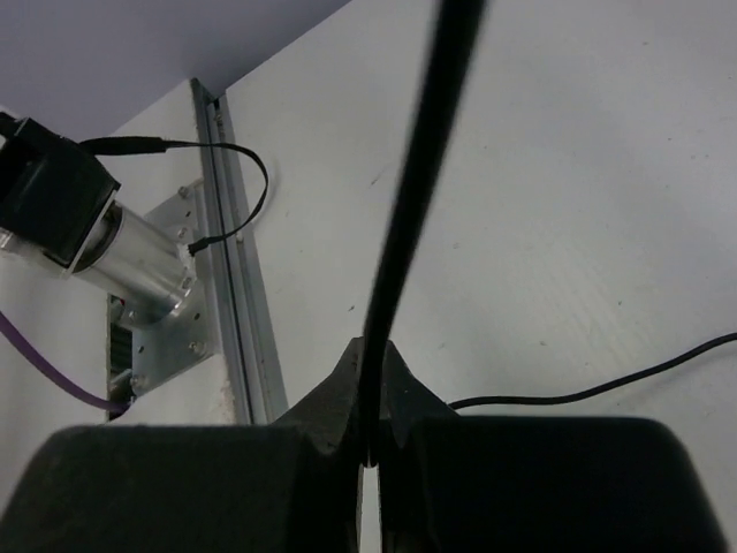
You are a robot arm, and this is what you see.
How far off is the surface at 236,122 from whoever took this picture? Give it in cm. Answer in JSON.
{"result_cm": 48.4}
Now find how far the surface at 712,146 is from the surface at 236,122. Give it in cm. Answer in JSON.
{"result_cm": 42.0}
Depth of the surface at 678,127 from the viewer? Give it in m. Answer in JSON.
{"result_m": 0.267}
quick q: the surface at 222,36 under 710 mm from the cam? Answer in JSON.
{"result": true}
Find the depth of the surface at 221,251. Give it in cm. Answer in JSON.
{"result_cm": 39.3}
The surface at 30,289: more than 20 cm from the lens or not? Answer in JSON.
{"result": true}
